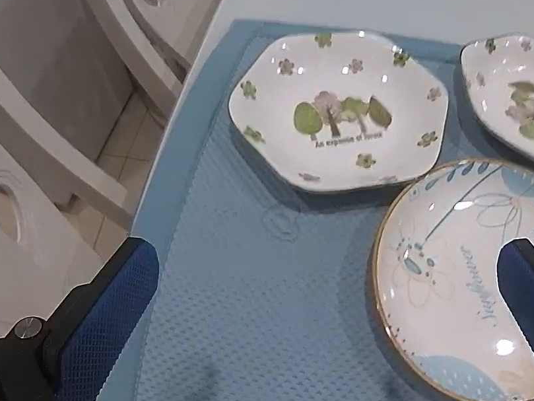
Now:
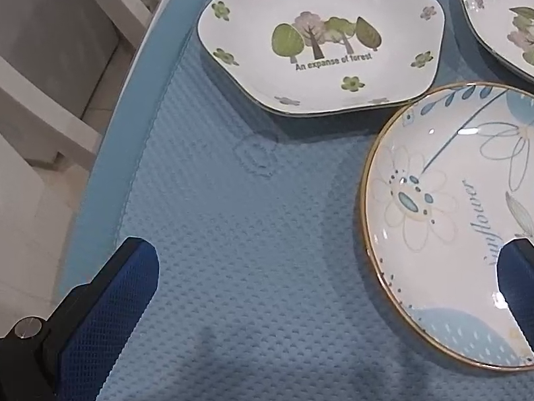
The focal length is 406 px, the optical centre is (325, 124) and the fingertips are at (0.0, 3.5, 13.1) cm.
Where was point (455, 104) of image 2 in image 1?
[455, 179]
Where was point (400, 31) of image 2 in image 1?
[408, 111]
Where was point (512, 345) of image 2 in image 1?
[501, 386]
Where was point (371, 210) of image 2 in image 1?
[381, 272]
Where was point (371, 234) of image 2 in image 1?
[380, 292]
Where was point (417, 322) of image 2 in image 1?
[418, 366]
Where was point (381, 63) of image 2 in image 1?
[391, 142]
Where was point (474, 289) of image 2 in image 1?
[469, 340]
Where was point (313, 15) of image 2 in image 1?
[330, 95]
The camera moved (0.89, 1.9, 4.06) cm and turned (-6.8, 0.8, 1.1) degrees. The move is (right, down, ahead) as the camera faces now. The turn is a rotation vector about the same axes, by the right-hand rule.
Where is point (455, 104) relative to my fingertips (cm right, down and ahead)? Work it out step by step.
Same point in image 1: (455, 179)
Lens distortion: too large to triangulate
Depth by eye ≈ 27.3 cm
Right of the camera ≈ 9.0 cm
Down from the camera ≈ -1.4 cm
From the fingertips = (right, down, depth) − fingertips = (9.0, -1.4, 27.3) − (0.0, 3.5, 13.1) = (9.0, -4.9, 14.2) cm
Between the fingers? no
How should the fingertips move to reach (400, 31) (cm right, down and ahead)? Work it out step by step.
Same point in image 1: (408, 111)
Lens distortion: too large to triangulate
Depth by eye ≈ 32.3 cm
Right of the camera ≈ 6.1 cm
Down from the camera ≈ -7.6 cm
From the fingertips = (right, down, depth) − fingertips = (6.1, -7.6, 32.3) − (0.0, 3.5, 13.1) = (6.1, -11.1, 19.2) cm
Between the fingers? no
